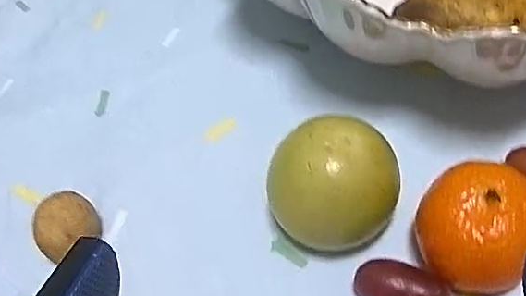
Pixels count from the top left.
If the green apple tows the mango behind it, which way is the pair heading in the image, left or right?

left

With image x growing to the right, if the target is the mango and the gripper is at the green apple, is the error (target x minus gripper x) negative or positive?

positive

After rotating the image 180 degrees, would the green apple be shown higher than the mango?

yes

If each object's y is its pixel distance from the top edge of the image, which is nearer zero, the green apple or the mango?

the mango

